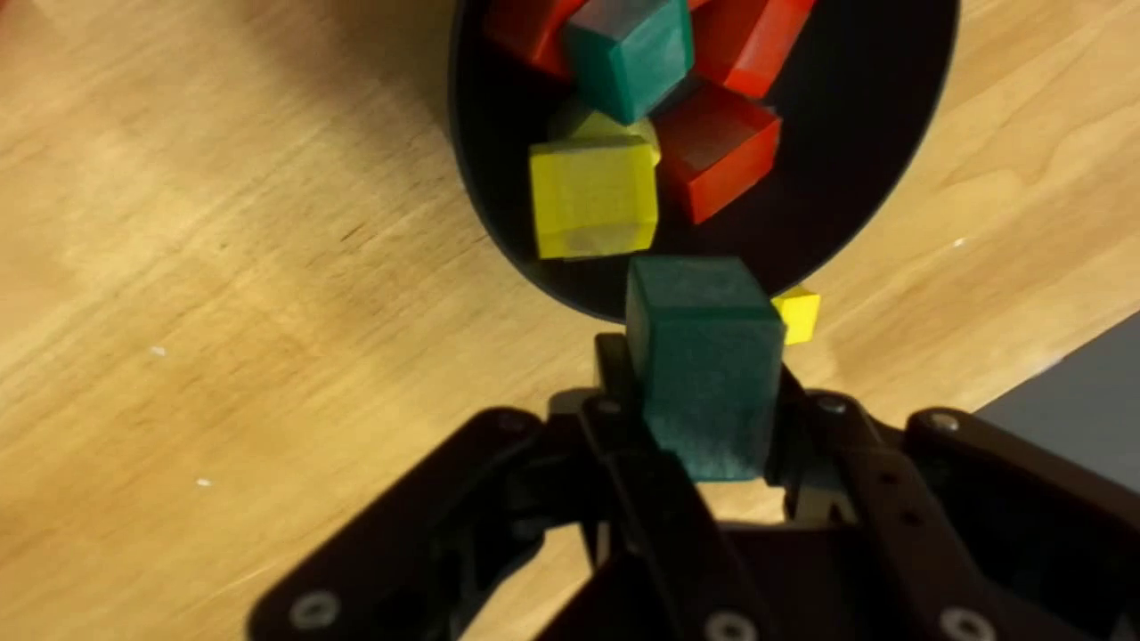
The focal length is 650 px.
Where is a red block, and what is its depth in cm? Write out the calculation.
Pixel: (718, 132)
Edges: (664, 183), (762, 107)
Size in the image = √((762 - 664)² + (183 - 107)²) = 124 px
True size ≈ 4.6 cm
Depth = focal length × true size / size in the image = 650 × 4.6 / 124 = 24.1 cm
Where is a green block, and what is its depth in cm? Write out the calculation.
Pixel: (627, 36)
Edges: (570, 62), (693, 62)
Size in the image = 693 - 570 = 123 px
True size ≈ 3.9 cm
Depth = focal length × true size / size in the image = 650 × 3.9 / 123 = 20.6 cm
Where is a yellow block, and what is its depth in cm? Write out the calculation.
Pixel: (591, 172)
Edges: (534, 201), (655, 192)
Size in the image = √((655 - 534)² + (201 - 192)²) = 121 px
True size ≈ 4.1 cm
Depth = focal length × true size / size in the image = 650 × 4.1 / 121 = 22.0 cm
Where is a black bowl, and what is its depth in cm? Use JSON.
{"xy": [857, 90], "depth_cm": 25.8}
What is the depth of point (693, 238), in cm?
27.2
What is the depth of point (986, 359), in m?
0.417
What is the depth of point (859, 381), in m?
0.395
